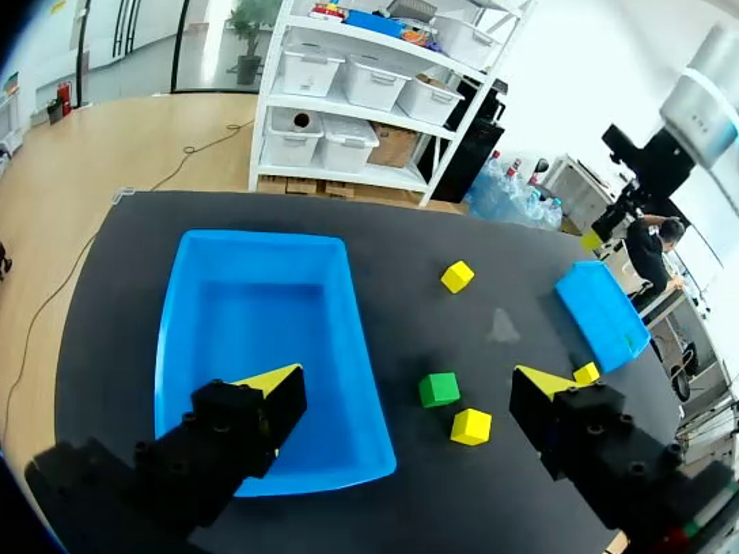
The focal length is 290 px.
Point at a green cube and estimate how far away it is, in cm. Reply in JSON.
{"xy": [438, 389], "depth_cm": 26.9}
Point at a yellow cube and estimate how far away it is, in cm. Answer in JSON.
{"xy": [470, 429], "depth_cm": 24.5}
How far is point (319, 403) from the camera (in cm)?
23.8
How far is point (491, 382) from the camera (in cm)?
33.2
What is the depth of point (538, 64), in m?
1.623
